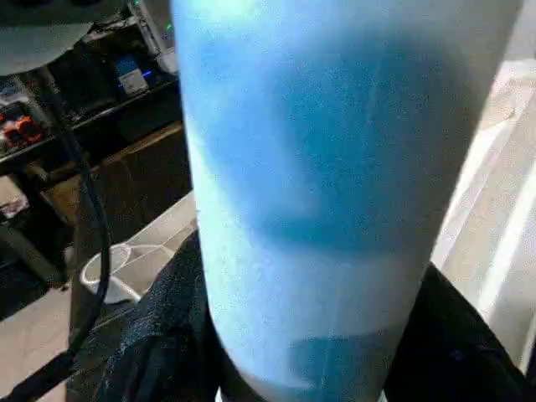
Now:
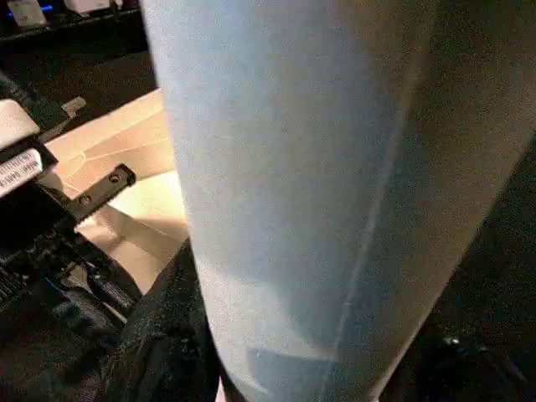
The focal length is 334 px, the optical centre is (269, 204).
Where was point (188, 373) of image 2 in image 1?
on the gripper
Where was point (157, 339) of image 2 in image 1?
on the gripper
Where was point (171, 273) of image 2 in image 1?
on the gripper
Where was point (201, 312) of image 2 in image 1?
on the gripper
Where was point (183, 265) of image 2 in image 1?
on the gripper
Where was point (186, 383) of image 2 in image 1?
on the gripper
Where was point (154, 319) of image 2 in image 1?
on the gripper
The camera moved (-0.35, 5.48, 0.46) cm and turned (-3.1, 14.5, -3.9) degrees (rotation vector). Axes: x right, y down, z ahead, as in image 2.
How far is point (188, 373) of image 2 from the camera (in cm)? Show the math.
Same point in image 1: it moves with the camera, so can't triangulate
Estimated depth ≈ 6.6 cm
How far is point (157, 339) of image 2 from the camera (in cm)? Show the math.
Same point in image 1: it moves with the camera, so can't triangulate
Estimated depth ≈ 6.4 cm
